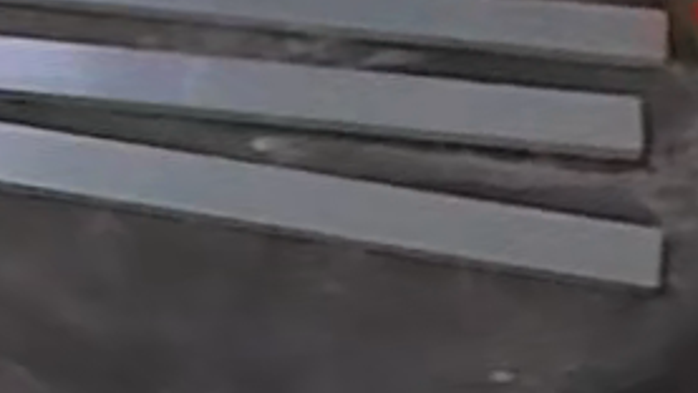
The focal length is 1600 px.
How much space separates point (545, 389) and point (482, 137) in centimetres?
32.7

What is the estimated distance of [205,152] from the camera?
180.8cm

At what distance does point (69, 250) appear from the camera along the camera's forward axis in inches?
68.20

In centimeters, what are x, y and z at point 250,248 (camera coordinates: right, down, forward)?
(-10.8, 5.7, 175.2)

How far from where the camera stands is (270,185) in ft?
5.92

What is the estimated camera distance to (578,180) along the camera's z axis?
182.5cm

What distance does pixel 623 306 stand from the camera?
1740 mm

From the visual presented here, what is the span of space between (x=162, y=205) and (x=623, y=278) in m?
0.51

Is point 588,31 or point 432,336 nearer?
point 432,336

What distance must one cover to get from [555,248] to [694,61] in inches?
12.69

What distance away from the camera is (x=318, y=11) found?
1916 mm

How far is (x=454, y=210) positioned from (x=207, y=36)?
35.6 centimetres

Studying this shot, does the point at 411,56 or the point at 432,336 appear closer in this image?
the point at 432,336

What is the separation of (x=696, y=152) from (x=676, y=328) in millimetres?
235

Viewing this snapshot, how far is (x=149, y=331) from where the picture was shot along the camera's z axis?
1692mm

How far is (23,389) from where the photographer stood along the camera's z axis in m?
1.65

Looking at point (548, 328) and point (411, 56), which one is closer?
point (548, 328)

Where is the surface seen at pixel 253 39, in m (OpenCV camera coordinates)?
(-0.113, -0.184, 1.878)

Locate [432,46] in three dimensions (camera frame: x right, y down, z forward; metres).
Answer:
(0.098, -0.177, 1.909)

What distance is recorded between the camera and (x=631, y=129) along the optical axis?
186.1 centimetres

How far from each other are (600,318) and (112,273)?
20.89 inches
